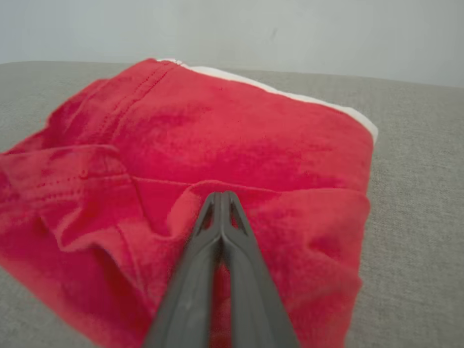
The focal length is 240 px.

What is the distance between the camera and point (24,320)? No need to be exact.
114 mm
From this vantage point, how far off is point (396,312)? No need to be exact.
97 mm
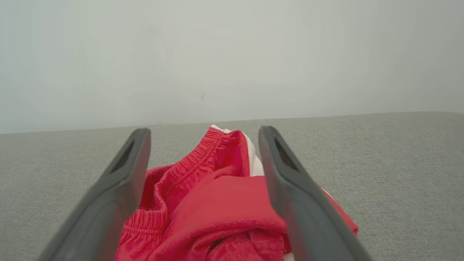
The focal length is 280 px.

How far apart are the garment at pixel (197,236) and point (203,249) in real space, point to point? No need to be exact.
9 mm
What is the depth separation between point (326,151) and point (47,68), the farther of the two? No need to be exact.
273 mm
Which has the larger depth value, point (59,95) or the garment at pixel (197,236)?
point (59,95)
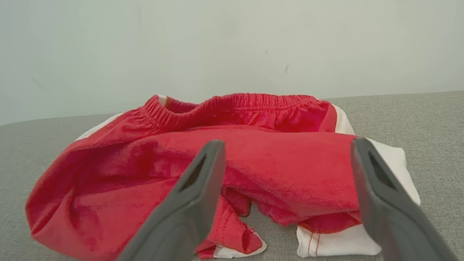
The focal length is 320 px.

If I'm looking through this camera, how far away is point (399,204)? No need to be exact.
75 mm
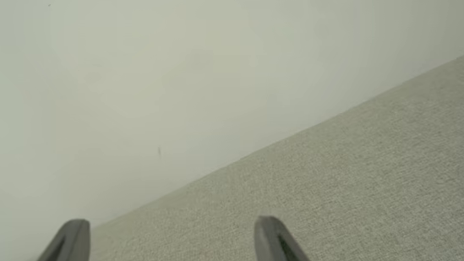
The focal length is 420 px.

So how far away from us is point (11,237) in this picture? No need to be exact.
642 mm
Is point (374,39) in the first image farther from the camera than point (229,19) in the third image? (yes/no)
no
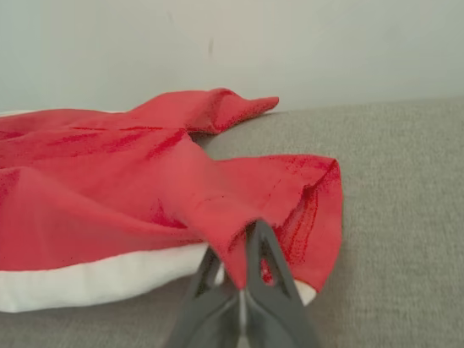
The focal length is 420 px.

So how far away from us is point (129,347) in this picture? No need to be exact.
168 mm
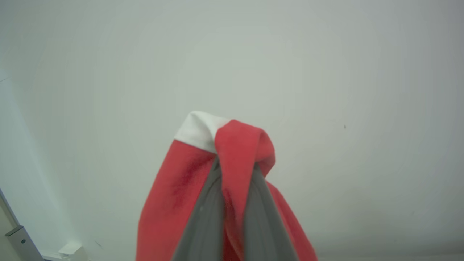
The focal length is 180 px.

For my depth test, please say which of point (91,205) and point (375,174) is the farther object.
point (91,205)
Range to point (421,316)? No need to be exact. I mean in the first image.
95 mm
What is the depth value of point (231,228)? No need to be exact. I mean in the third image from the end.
333 mm
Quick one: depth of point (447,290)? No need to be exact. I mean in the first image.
100 mm
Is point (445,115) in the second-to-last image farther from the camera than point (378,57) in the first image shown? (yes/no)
no
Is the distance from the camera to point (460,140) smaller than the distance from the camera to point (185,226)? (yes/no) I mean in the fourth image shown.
yes
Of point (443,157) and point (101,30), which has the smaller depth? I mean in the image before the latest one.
point (443,157)
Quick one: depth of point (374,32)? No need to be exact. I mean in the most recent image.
336 mm
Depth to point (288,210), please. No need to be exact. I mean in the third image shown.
207 mm
